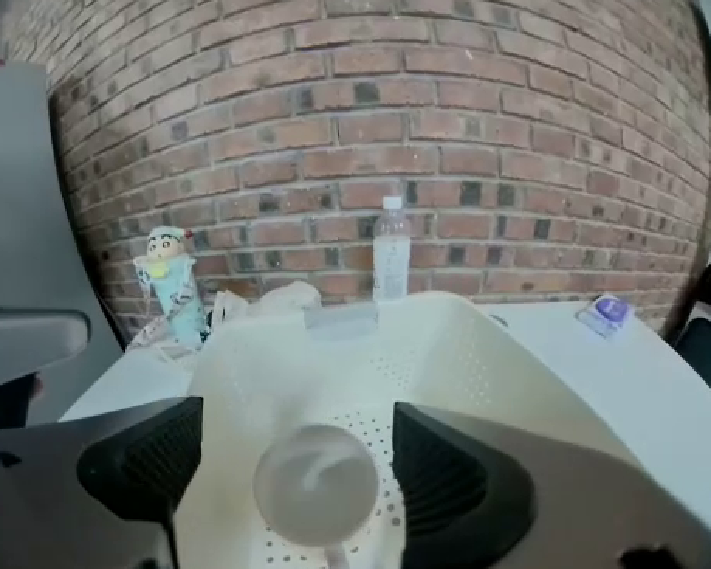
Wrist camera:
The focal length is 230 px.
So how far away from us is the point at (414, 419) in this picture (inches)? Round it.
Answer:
about 3 in
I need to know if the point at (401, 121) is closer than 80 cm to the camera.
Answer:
yes
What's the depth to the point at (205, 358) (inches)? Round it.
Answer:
about 6 in
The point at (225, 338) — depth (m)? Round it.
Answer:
about 0.18 m
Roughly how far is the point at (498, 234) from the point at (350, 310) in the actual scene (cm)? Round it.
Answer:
about 39 cm
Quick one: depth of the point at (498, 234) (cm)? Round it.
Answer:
about 45 cm
